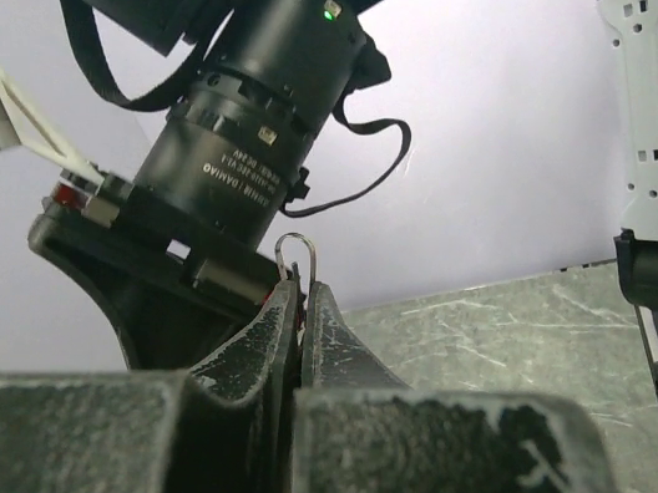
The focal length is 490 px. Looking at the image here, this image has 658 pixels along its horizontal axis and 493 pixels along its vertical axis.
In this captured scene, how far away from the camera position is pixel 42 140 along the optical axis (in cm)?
15.6

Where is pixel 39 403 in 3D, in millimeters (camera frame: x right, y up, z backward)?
(-19, -11, -32)

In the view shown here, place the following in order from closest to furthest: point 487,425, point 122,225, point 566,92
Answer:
1. point 487,425
2. point 122,225
3. point 566,92

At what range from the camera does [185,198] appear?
17.6 cm

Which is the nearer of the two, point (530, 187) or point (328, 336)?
point (328, 336)

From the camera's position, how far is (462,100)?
2.210 feet

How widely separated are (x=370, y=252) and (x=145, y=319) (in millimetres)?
684

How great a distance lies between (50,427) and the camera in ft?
0.10

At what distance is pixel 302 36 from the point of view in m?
0.19

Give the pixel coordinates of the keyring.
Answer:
(294, 247)

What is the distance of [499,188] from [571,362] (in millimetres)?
290

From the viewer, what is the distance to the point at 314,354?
91 millimetres

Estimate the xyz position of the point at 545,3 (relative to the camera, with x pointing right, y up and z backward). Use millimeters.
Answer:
(264, 297, -585)

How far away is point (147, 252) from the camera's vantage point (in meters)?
0.17

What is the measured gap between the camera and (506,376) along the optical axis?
1.750ft

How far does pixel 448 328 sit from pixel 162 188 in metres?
0.55

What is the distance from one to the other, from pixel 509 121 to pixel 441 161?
10.9 cm

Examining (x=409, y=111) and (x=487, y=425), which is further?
(x=409, y=111)
